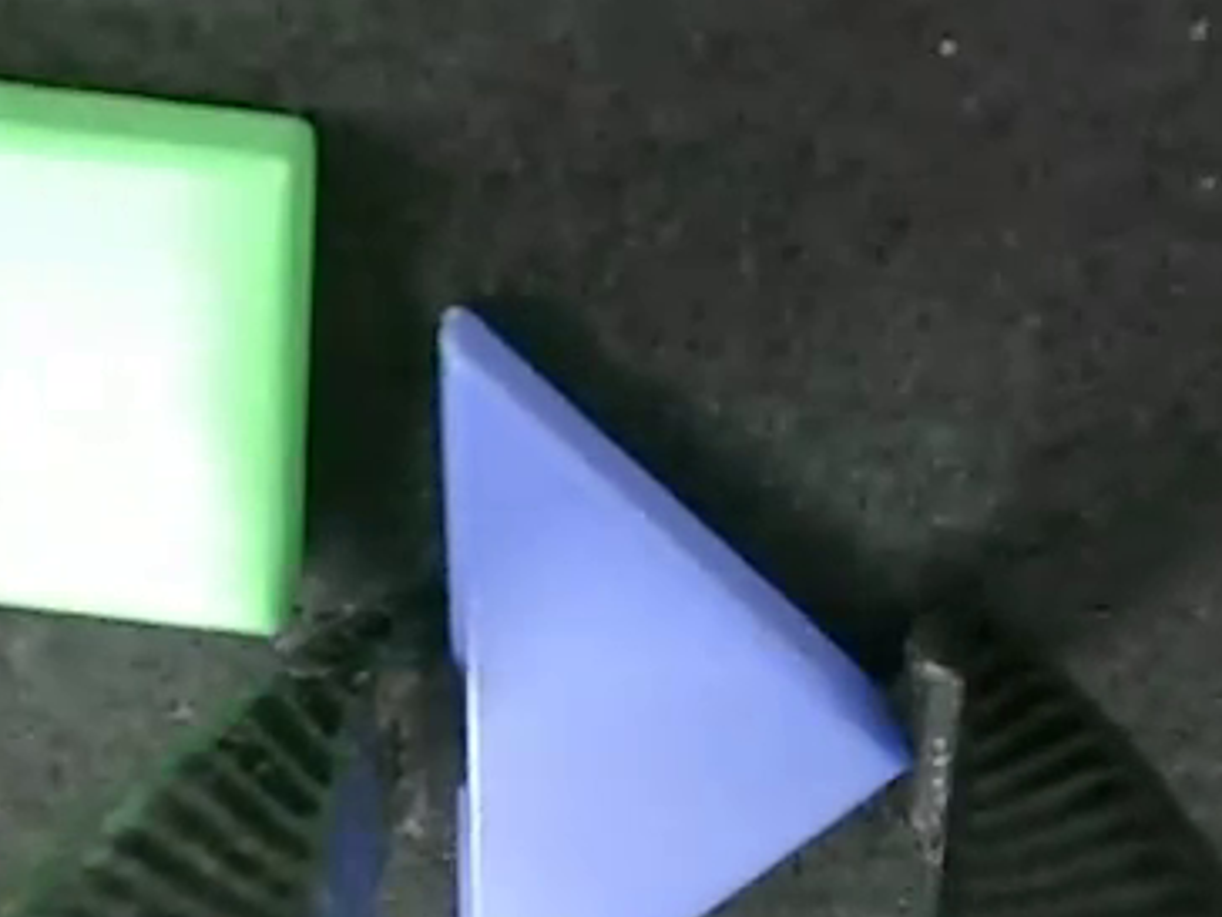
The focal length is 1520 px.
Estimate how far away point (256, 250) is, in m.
0.091
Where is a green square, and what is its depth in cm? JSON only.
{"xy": [18, 303], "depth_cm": 9.4}
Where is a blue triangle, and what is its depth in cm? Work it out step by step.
Position in the image: (669, 727)
Endpoints: (468, 691), (864, 677)
Span in the image = √((864 − 468)² + (691 − 677)²) = 396 px
Real span ≈ 2.9 cm
Distance = focal length × real span / span in the image = 1520 × 2.9 / 396 = 11.1 cm
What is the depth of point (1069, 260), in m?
0.098
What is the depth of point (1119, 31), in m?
0.090
